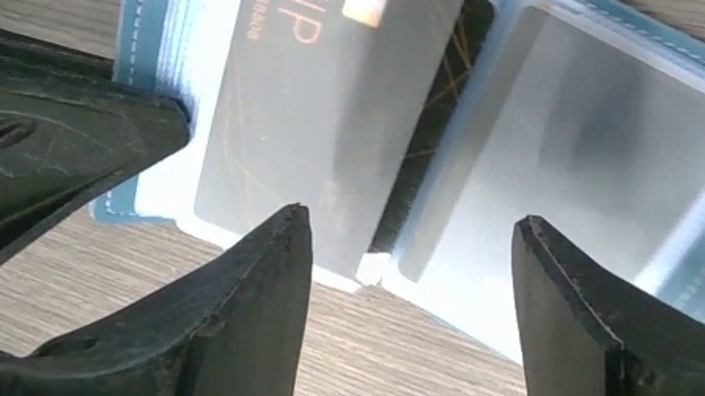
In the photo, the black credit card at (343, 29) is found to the left of the gripper.
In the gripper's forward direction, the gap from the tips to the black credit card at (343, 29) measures 0.040 m.
